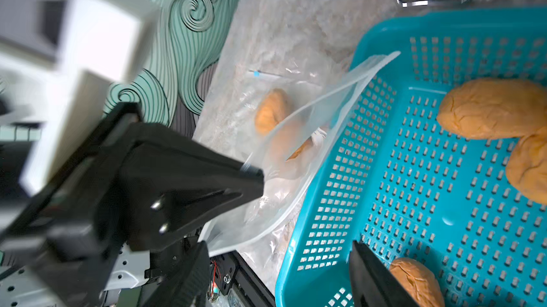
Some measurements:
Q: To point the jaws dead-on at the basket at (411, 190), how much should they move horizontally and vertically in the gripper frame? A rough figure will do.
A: right: 17 centimeters / down: 11 centimeters
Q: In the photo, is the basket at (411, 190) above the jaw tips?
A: yes
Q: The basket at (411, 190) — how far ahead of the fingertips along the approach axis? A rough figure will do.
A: approximately 17 centimeters
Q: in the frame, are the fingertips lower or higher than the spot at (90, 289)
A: higher
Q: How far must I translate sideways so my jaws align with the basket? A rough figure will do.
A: right: 17 centimeters
